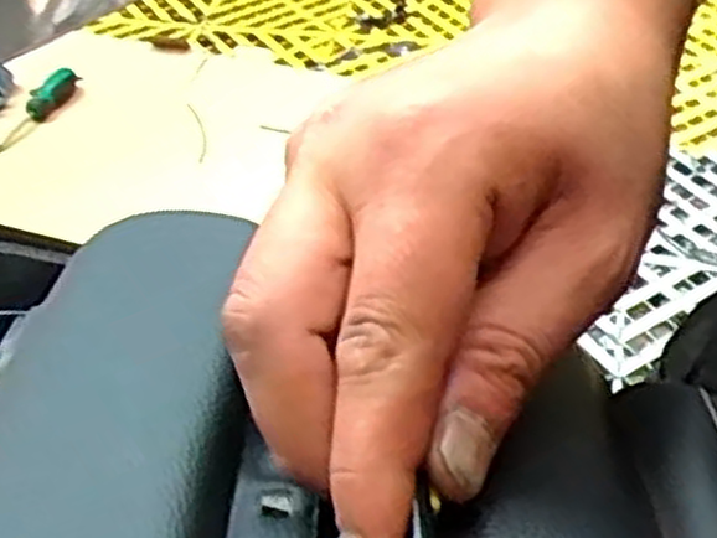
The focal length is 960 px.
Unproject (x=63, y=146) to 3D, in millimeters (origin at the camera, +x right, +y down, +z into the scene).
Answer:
(-371, -154, 1193)

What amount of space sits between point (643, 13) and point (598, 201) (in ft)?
0.197

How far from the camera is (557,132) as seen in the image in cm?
20.0

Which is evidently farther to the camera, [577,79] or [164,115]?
[164,115]

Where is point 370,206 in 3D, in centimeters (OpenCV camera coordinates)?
(0.2, -1.3, 19.3)

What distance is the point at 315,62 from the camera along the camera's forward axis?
4.215ft

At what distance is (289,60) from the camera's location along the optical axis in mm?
1300

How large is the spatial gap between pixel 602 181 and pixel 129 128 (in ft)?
3.531

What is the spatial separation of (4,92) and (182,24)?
0.289m

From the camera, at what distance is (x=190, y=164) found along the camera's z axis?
123.1cm

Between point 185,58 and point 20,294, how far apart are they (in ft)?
1.731

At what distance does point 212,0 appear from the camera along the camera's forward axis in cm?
142.9

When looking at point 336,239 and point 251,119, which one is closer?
point 336,239

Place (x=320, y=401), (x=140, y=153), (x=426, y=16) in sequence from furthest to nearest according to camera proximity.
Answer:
(x=426, y=16), (x=140, y=153), (x=320, y=401)

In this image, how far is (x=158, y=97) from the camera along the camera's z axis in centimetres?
122.9

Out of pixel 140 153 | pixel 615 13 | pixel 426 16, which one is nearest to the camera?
pixel 615 13

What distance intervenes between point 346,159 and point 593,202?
0.054 meters

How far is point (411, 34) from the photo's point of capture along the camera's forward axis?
1.320 m

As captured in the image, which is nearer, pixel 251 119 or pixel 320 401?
pixel 320 401

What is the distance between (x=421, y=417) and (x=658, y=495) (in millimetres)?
81

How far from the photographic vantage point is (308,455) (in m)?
0.191

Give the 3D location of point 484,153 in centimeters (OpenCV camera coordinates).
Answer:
(2.5, -2.3, 18.9)

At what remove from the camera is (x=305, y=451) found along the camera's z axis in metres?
0.191
